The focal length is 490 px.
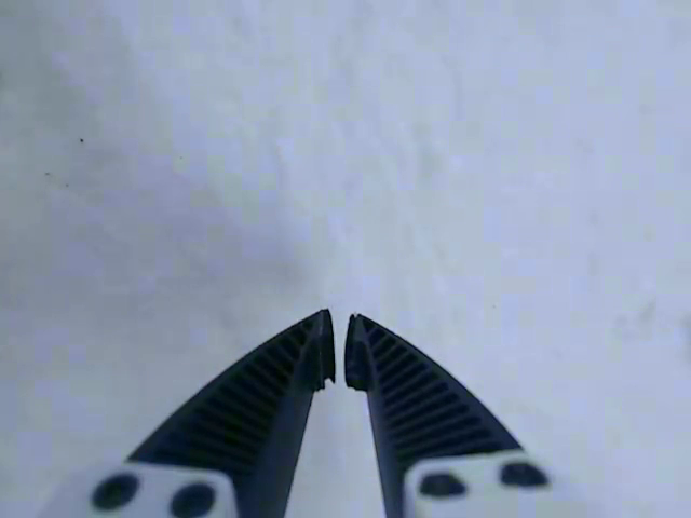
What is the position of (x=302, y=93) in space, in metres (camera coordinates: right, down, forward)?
(-0.016, -0.047, 0.138)

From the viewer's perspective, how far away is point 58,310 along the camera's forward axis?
0.15m

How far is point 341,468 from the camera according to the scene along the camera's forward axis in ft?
0.55

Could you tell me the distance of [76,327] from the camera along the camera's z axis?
0.15 m

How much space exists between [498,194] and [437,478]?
3.67 inches

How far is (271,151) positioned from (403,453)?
93 millimetres

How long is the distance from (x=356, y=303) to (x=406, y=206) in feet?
0.11

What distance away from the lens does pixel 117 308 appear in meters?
0.15

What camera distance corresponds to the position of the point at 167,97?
5.43 inches

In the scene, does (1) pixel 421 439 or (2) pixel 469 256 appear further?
(2) pixel 469 256

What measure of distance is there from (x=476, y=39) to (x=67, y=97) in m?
0.12

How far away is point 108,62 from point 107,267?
0.194ft

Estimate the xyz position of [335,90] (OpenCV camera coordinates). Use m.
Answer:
(-0.006, -0.048, 0.138)

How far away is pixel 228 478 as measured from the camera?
7.8 centimetres

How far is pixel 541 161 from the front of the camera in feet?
0.47

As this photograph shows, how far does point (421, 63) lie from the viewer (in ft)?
0.45

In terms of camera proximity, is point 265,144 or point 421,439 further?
point 265,144

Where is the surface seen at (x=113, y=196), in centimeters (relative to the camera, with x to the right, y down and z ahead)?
(-7.2, -1.8, 14.4)

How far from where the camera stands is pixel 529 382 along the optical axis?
161 mm

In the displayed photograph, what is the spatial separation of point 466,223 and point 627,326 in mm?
63
